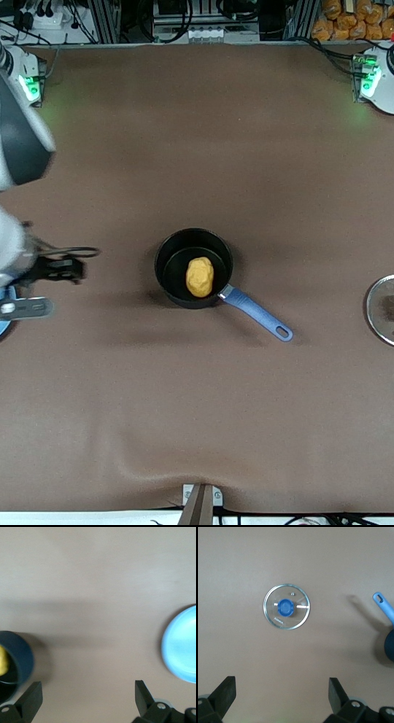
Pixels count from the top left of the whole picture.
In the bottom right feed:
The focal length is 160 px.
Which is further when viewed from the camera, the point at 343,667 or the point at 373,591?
the point at 343,667

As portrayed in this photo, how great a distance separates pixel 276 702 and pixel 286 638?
0.276 meters

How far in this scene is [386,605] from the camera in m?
0.501

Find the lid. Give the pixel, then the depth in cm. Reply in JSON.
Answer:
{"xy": [286, 607], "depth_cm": 54.7}

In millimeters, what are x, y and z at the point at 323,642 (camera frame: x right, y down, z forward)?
(109, 69, 621)

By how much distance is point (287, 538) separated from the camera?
56.9cm

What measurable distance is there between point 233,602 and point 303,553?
319mm

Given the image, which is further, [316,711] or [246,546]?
[316,711]

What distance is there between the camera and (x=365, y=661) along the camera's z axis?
0.630 m

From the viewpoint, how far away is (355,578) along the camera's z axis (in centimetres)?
58.8

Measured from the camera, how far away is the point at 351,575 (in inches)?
23.11

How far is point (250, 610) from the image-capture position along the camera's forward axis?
60.4 centimetres

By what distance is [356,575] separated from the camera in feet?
1.926

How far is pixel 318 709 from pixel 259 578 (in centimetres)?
57.9

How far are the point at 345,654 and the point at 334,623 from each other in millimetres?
133

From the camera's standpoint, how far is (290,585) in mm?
590

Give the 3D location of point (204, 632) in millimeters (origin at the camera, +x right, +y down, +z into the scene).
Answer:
(-365, 32, 615)

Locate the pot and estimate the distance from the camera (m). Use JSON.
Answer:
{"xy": [391, 649], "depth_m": 0.565}
